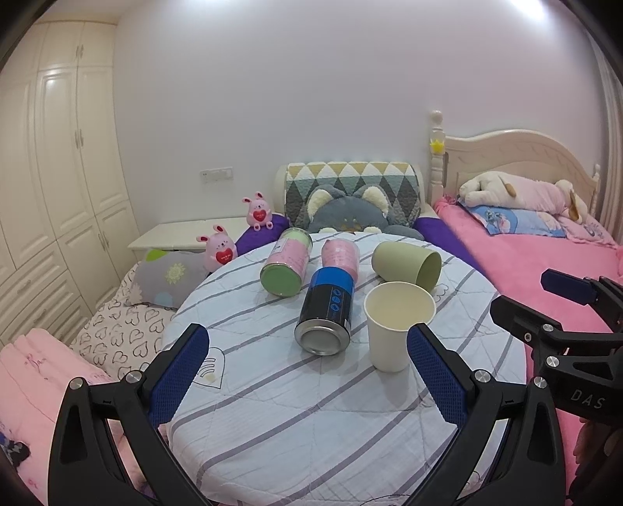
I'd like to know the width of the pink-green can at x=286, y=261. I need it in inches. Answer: 2.5
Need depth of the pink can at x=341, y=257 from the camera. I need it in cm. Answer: 37.4
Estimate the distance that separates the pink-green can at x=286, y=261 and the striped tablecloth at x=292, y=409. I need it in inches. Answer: 8.4
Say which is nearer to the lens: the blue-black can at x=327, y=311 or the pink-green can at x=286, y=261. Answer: blue-black can
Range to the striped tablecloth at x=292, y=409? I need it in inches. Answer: 8.2
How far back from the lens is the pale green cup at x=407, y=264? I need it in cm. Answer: 32.8
